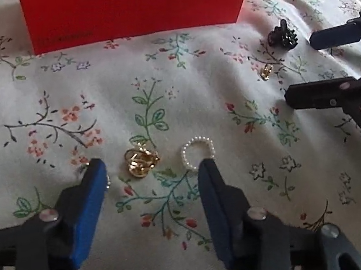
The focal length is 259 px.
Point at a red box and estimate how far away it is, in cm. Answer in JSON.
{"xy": [132, 10], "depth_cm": 17.7}
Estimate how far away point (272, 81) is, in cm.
17.4
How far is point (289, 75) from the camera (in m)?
0.177
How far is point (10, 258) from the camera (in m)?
0.057
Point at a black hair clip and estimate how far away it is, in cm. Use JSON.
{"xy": [283, 35], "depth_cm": 18.5}
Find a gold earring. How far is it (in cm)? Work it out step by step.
Position in the image: (141, 161)
Endpoints: (129, 149), (150, 170)
Size in the image = √((150 − 129)² + (170 − 149)²) = 30 px
Actual size ≈ 1.6 cm
Distance = focal length × actual size / size in the image = 259 × 1.6 / 30 = 13.8 cm
